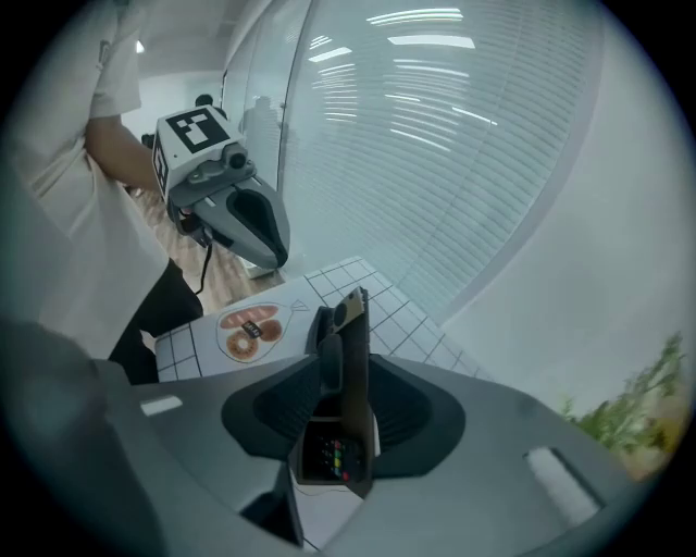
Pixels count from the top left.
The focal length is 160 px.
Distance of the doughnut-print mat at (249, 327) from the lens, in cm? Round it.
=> The depth is 31 centimeters.
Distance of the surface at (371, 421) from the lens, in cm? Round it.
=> The depth is 12 centimeters.
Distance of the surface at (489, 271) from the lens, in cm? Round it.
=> The depth is 28 centimeters.
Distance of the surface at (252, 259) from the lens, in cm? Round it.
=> The depth is 15 centimeters.
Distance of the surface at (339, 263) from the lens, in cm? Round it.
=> The depth is 51 centimeters.
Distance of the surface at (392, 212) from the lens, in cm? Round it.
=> The depth is 46 centimeters.
